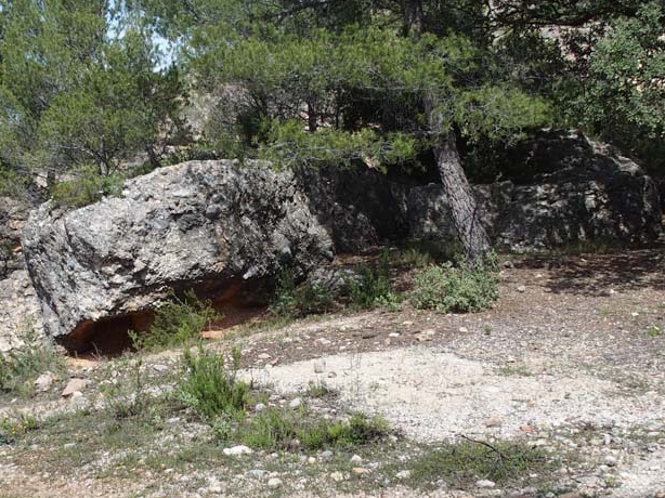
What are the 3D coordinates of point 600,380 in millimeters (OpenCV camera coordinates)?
(2482, 1241, 7567)

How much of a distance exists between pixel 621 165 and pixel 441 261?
4410mm

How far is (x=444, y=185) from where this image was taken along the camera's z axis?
1200 centimetres

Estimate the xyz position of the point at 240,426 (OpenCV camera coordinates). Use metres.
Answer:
(-0.81, 1.55, 6.69)

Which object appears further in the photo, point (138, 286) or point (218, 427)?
point (138, 286)

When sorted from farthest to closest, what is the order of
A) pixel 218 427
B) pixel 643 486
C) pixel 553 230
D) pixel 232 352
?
pixel 553 230, pixel 232 352, pixel 218 427, pixel 643 486

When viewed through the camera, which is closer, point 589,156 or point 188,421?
point 188,421

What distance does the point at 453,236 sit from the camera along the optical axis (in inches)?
556

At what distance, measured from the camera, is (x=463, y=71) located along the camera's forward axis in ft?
37.6

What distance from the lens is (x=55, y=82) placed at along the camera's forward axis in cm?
1370

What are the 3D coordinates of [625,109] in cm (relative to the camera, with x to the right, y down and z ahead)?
(365, -174, 1040)

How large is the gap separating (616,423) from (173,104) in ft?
30.0

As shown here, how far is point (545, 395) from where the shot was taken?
23.6 feet

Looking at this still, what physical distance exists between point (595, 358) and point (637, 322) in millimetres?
1490

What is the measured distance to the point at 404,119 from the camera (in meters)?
12.8

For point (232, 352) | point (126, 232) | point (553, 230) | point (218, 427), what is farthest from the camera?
point (553, 230)

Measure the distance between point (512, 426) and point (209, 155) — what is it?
23.4 ft

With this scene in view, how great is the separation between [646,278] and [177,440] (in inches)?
296

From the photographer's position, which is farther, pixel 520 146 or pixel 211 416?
pixel 520 146

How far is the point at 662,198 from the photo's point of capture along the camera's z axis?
51.6ft

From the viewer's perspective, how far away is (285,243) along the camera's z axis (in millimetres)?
12223

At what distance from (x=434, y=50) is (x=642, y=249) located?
5336 millimetres

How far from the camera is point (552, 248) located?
13887 millimetres
